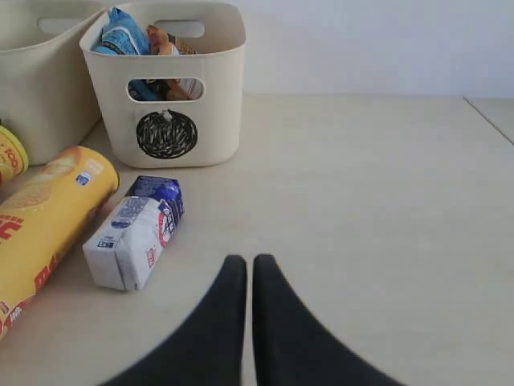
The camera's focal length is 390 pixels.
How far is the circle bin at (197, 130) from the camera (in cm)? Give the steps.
True span: about 15.7 cm
Edge pixels: (94, 86), (241, 84)
Span in the image = sqrt((241 - 94)^2 + (86 - 84)^2) = 147 px
Distance = focal length * true span / span in the image = 390 * 15.7 / 147 = 41.7 cm
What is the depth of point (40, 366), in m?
0.279
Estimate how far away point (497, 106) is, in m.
0.646
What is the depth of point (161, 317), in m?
0.313
